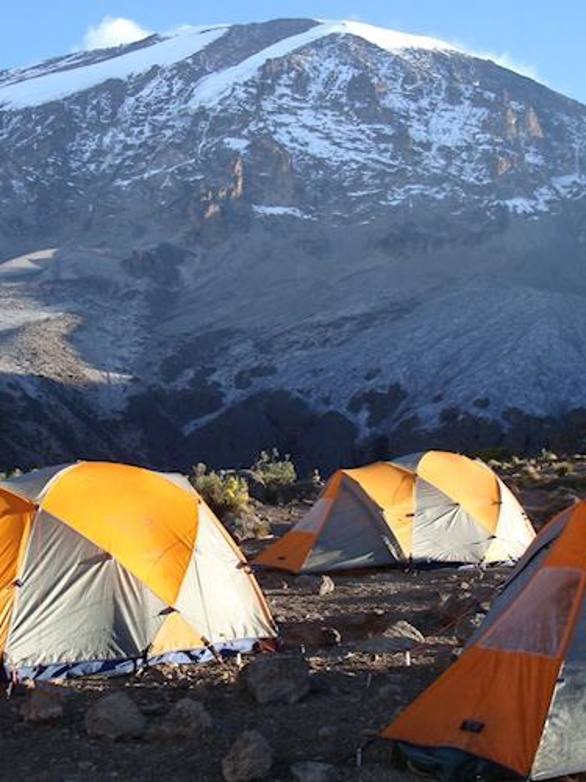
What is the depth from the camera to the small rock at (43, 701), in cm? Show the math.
Edges: (22, 704), (65, 704)
Physical size across the line of sight ≈ 29.5 cm
Size in the image = 65 - 22 = 43 px
Focal length ≈ 1000 px
Depth = focal length × physical size / size in the image = 1000 × 29.5 / 43 = 686.0 cm
